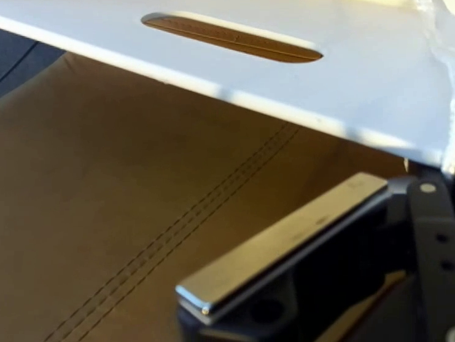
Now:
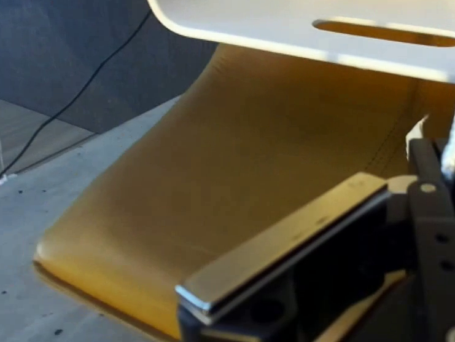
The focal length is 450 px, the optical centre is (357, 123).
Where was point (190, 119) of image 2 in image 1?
[6, 123]
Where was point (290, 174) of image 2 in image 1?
[97, 207]
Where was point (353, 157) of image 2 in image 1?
[188, 190]
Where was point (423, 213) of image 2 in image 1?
on the gripper
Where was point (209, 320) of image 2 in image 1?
on the gripper
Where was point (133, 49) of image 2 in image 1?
hidden
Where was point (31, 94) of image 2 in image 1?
out of view
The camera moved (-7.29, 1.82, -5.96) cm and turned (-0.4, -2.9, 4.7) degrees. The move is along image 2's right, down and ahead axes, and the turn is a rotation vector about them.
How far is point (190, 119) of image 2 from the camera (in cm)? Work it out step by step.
Same point in image 1: (6, 123)
Lens distortion: small
With the camera's turn undone = (6, 123) rotated by (0.4, 2.9, -4.7) degrees = (42, 147)
Shift in x = 42 - 190 = -148 px
Pixels from centre = 42 - 357 = -315 px
Depth = (focal length × move right - pixels from centre × move ahead) / shift = (450 × (-7.29) - (-315) × (-5.96)) / (-148) = (-3280.5 - 1877.4) / (-148) = -5157.9 / (-148) = 34.9 cm
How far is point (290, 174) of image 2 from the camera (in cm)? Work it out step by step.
Same point in image 1: (97, 207)
Lens distortion: small
With the camera's turn undone = (97, 207) rotated by (0.4, 2.9, -4.7) degrees = (134, 221)
Shift in x = 134 - 290 = -156 px
Pixels from centre = 134 - 357 = -223 px
Depth = (focal length × move right - pixels from centre × move ahead) / shift = (450 × (-7.29) - (-223) × (-5.96)) / (-156) = (-3280.5 - 1329.08) / (-156) = -4609.58 / (-156) = 29.5 cm
